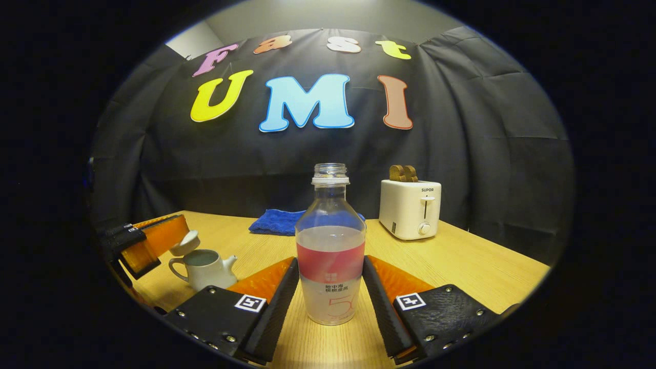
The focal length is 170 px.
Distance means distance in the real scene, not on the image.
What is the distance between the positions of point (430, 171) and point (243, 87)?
94.7 cm

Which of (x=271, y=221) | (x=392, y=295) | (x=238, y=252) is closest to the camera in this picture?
(x=392, y=295)

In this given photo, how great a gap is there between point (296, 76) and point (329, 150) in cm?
43.2

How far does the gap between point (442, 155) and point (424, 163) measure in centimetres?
12.0

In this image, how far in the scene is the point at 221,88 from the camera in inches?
20.87

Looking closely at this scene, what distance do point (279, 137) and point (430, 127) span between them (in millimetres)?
654

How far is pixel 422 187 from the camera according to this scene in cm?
34.2

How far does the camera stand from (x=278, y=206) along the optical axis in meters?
0.61

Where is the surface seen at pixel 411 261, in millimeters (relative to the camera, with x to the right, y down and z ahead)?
(171, 168, 274)

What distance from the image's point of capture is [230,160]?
22.89 inches

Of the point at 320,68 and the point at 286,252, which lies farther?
the point at 320,68

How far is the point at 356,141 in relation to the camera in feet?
1.91

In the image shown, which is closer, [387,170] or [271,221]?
[271,221]

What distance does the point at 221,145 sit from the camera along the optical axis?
571 millimetres

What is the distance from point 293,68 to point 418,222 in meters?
0.85

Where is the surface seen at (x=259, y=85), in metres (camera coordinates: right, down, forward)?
(-0.314, -0.531, 0.546)

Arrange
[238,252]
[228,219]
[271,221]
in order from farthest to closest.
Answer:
[228,219] → [271,221] → [238,252]

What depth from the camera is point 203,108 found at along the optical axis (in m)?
0.53

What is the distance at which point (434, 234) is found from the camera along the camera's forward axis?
35.9 centimetres

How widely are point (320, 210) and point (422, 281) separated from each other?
0.327 feet

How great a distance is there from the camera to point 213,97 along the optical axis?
527mm

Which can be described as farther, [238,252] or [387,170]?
[387,170]

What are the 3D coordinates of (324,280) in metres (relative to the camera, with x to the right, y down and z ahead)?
(-0.004, 0.082, 0.112)
